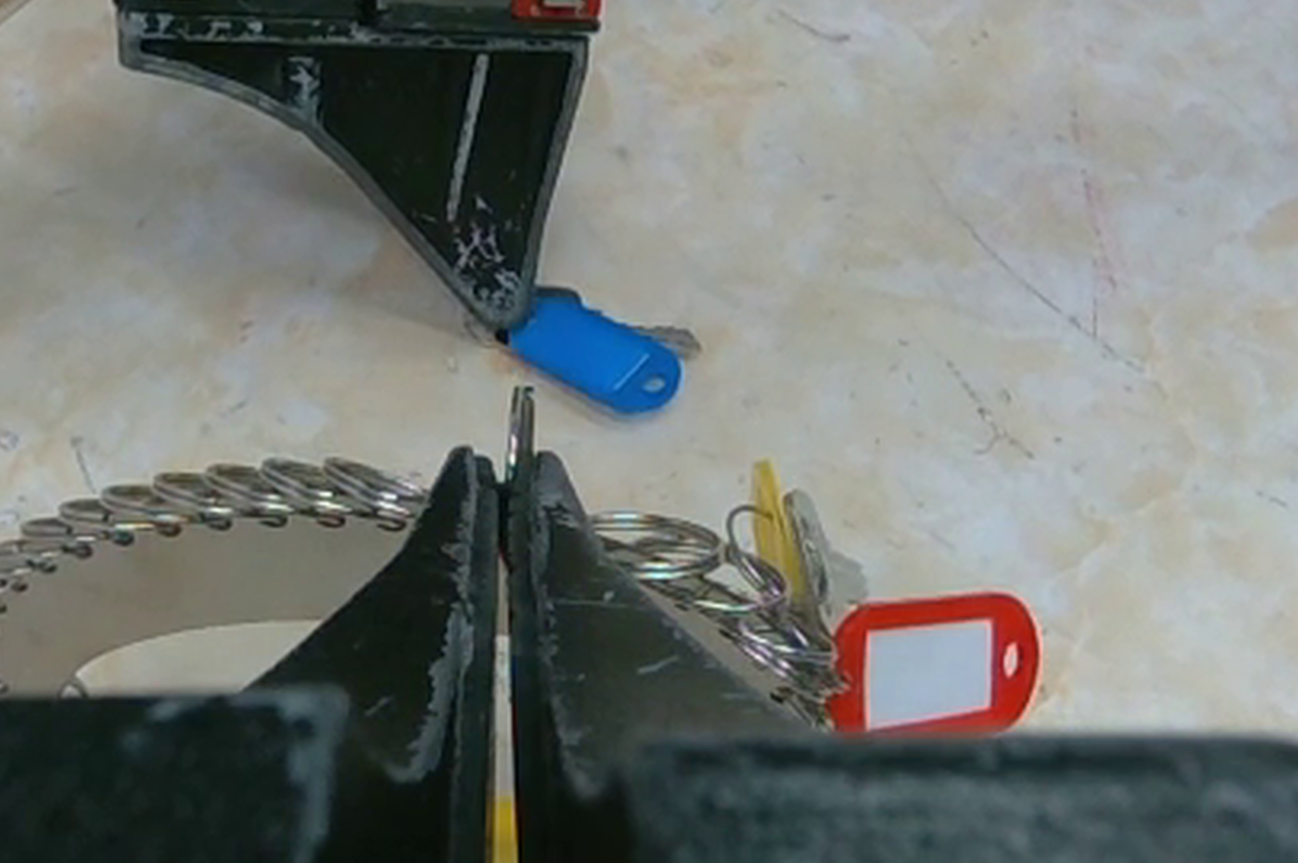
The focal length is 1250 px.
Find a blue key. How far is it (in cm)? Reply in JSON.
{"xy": [596, 356], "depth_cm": 30.7}
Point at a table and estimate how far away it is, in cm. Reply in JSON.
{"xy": [1126, 36], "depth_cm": 38.7}
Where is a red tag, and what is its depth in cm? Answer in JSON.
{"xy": [938, 666], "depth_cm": 18.5}
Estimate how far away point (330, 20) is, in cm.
25.7
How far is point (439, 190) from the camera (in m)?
0.294
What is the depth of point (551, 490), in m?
0.131
